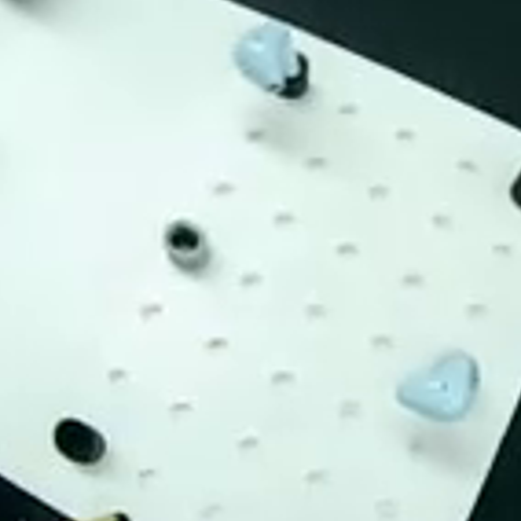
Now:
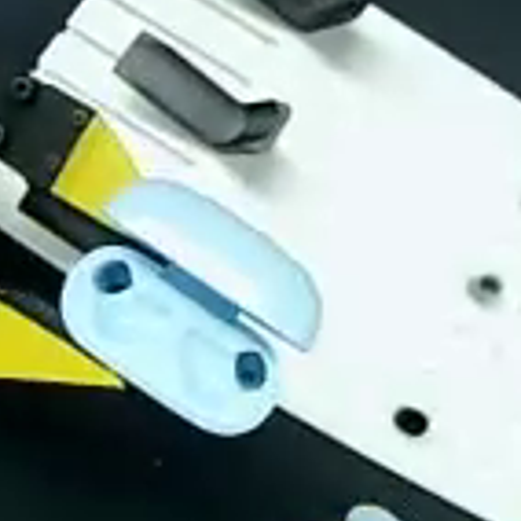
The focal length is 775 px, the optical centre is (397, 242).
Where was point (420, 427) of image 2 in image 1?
[92, 449]
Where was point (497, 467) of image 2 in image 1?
[224, 515]
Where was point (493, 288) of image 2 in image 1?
[195, 242]
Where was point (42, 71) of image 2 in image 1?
out of view
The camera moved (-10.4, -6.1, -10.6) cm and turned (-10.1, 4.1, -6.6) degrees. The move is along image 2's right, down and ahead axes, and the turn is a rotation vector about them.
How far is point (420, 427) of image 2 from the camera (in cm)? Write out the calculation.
Match in image 1: (92, 449)
Lens distortion: too large to triangulate
Depth by eye ≈ 29.0 cm
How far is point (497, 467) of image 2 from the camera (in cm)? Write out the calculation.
Match in image 1: (224, 515)
Lens distortion: too large to triangulate
Depth by eye ≈ 30.1 cm
